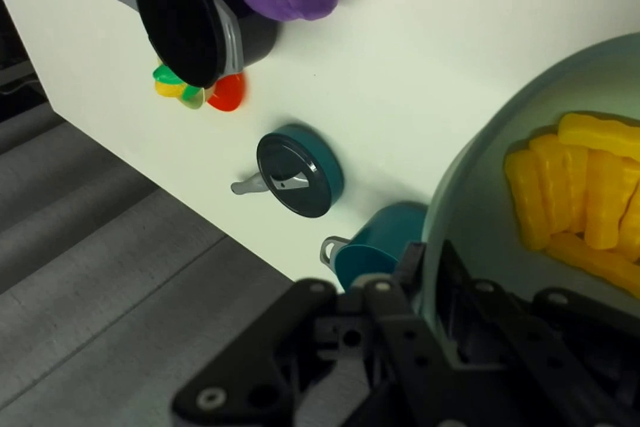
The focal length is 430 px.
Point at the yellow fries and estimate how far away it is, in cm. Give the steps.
Position in the image: (602, 198)
Opposite edges: (567, 263), (629, 124)
Apparent size = √((629 - 567)² + (263 - 124)²) = 152 px
Physical size ≈ 6.5 cm
Distance from the camera = focal length × physical size / apparent size = 430 × 6.5 / 152 = 18.4 cm
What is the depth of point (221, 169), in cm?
66.8
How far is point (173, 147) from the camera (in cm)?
71.2
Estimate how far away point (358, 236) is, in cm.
44.9
